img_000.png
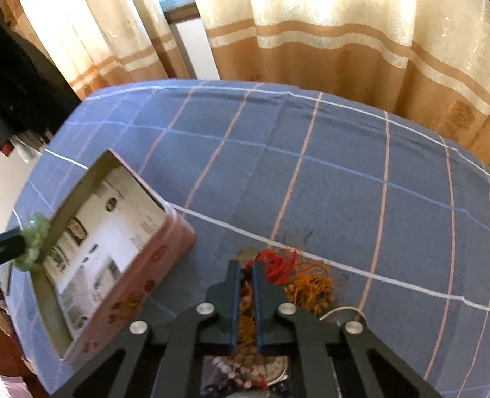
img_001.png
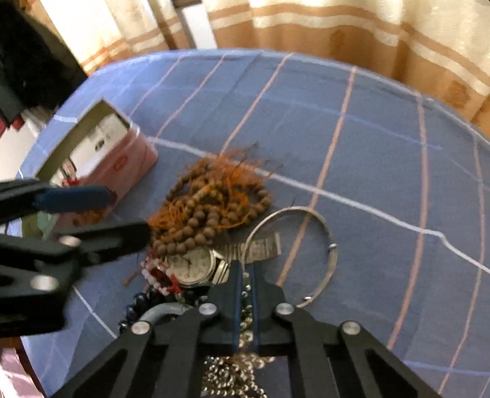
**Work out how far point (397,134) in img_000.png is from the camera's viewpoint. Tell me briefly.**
Roughly 7.7in.

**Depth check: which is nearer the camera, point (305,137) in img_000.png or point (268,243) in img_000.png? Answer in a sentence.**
Point (268,243) in img_000.png is the nearer one.

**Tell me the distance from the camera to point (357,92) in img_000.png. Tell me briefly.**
Around 21.0in.

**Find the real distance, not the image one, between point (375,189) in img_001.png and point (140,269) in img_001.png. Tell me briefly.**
About 7.8in.

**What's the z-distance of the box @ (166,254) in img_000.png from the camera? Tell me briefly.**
6.4in or so.

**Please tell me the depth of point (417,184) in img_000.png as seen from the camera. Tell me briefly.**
About 6.6in from the camera.

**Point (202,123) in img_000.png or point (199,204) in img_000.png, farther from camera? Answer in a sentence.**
My answer is point (202,123) in img_000.png.

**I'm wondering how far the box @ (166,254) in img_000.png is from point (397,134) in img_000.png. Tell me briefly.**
Best guess: 10.7in.

